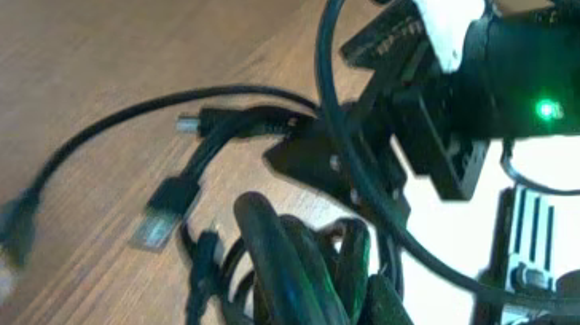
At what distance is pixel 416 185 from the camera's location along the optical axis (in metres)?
0.553

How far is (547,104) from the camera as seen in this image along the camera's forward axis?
19.6 cm

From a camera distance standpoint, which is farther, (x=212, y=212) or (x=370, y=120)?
(x=212, y=212)

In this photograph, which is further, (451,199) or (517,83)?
(451,199)

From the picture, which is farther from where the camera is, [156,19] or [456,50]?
[156,19]

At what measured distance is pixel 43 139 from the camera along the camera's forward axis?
0.446 m

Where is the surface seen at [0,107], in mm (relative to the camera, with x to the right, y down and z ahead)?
(-233, -46, 447)

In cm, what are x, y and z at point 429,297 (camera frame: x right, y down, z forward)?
(13.4, 12.8, 49.4)

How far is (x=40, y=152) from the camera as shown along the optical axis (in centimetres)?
44.0

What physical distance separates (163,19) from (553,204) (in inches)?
19.21

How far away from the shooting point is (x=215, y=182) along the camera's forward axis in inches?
18.80

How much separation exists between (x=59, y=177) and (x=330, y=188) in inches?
10.68

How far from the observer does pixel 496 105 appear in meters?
0.208

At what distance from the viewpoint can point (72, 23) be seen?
50.7 centimetres

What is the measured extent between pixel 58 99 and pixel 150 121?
7.7 cm

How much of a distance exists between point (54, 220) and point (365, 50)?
271 millimetres

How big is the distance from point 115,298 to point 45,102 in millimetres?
178

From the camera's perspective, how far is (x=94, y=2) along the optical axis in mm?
527

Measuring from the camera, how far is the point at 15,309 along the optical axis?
1.258ft

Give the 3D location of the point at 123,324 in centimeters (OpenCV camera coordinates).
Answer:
(-11.8, 11.6, 40.1)

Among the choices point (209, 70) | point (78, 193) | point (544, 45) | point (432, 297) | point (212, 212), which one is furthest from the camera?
point (209, 70)

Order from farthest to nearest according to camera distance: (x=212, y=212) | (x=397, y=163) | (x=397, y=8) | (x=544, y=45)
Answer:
(x=212, y=212), (x=397, y=8), (x=397, y=163), (x=544, y=45)

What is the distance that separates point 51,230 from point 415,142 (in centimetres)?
31.0
